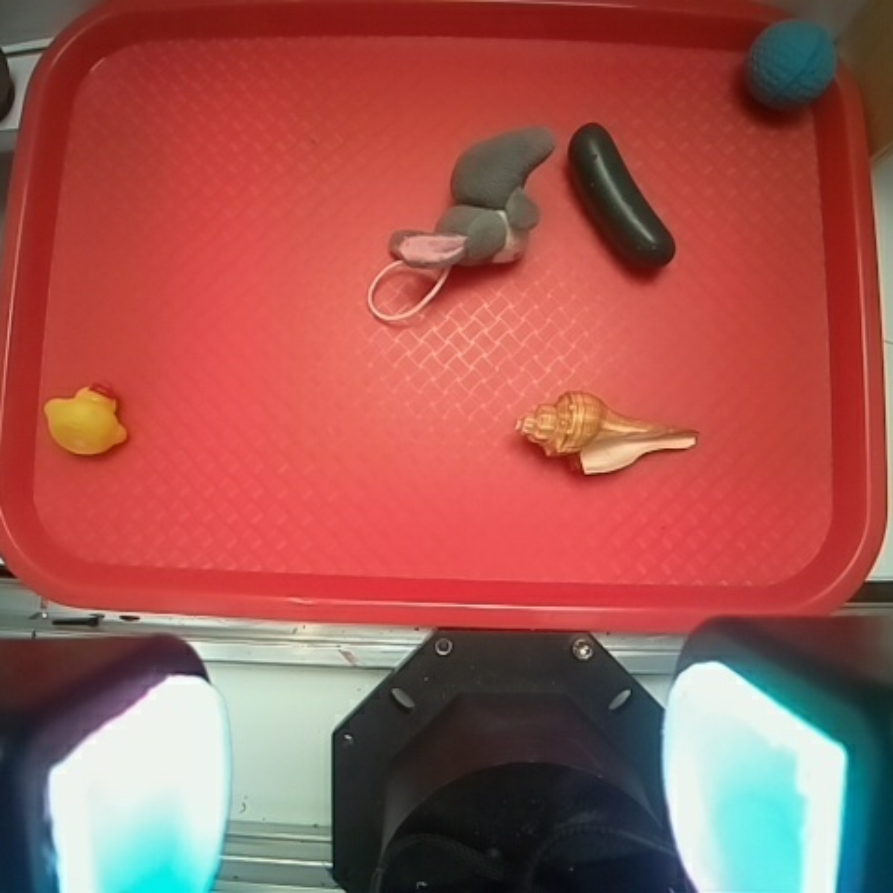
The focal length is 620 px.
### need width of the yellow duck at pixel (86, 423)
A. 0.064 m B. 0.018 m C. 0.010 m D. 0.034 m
D.

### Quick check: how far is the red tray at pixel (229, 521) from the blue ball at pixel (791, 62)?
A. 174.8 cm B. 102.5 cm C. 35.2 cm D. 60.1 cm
C.

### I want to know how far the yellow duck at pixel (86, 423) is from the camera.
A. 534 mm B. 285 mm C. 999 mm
B.

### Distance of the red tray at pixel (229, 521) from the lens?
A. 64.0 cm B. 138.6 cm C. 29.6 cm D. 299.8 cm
C.

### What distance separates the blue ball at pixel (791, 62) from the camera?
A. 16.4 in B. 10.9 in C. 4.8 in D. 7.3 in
B.

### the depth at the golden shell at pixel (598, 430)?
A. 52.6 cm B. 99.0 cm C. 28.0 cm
C.

